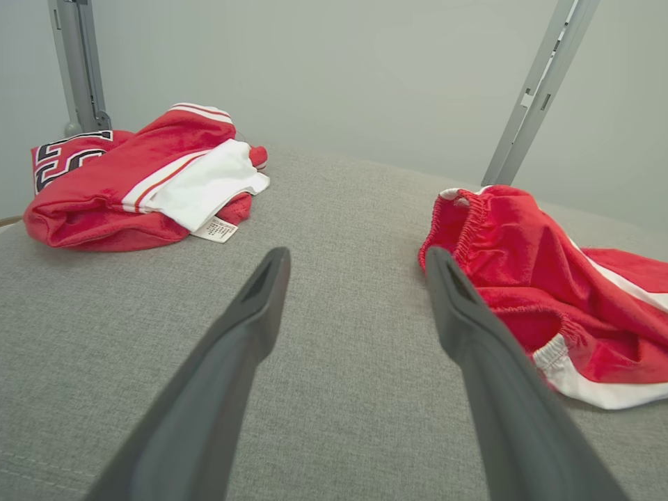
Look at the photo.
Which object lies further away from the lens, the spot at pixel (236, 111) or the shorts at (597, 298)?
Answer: the spot at pixel (236, 111)
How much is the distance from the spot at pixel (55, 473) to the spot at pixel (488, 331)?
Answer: 0.223 m
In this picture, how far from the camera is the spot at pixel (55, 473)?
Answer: 0.171 m
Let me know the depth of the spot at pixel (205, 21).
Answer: 0.710 m
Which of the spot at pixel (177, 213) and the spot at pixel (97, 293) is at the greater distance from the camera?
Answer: the spot at pixel (177, 213)
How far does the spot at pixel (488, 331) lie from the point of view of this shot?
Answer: 0.074 m
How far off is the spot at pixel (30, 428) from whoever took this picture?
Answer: 0.180 m
